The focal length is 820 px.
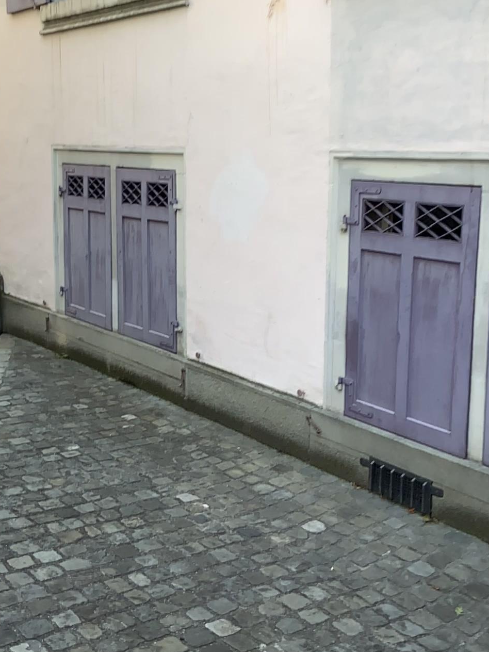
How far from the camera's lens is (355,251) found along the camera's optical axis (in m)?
3.89

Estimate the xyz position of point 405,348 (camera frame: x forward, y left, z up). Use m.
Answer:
(3.75, -0.73, -0.10)

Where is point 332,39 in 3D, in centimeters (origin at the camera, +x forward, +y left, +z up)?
(375, -41, 133)

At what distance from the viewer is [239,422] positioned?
15.2 ft

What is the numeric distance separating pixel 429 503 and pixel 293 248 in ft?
4.54

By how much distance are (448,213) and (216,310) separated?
170cm

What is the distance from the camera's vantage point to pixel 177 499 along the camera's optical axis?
3.72 meters

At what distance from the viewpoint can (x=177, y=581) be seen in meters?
2.98

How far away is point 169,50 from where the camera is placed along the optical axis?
4.78 metres

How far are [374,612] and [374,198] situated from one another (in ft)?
5.87

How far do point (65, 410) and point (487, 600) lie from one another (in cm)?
267

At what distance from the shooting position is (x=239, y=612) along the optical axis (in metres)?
2.82

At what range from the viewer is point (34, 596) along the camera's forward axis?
277 centimetres

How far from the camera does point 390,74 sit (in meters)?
3.54

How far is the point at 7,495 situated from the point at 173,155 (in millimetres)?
2257

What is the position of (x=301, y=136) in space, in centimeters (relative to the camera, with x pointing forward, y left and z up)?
(401, -28, 94)

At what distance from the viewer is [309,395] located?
4247mm
